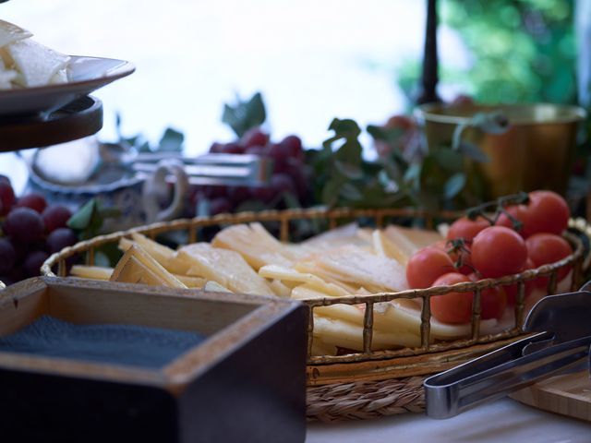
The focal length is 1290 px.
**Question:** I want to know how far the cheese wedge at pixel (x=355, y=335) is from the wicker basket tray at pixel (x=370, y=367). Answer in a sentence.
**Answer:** The vector from the cheese wedge at pixel (x=355, y=335) to the wicker basket tray at pixel (x=370, y=367) has a length of 24 mm.

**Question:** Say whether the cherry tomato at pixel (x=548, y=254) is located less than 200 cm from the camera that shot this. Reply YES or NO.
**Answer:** YES

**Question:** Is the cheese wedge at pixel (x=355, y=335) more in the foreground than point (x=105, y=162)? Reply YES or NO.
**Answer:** YES

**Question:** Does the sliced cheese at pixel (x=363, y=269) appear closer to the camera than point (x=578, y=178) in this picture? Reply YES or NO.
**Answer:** YES

